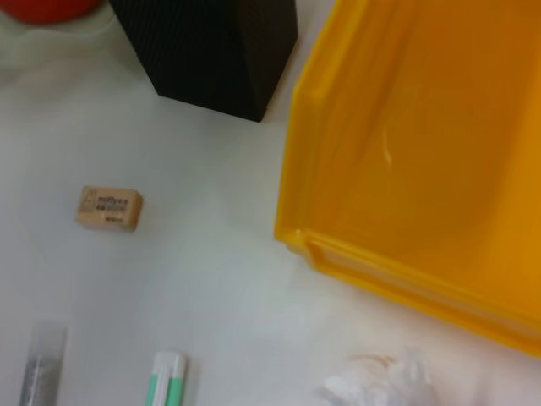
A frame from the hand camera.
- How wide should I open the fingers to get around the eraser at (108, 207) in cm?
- Something like 2.3 cm.
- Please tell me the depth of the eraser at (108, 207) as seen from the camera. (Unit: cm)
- Looks like 28.3 cm.
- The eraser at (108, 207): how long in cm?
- Approximately 3.3 cm.
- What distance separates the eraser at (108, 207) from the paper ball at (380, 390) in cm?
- I'd say 17.0 cm.
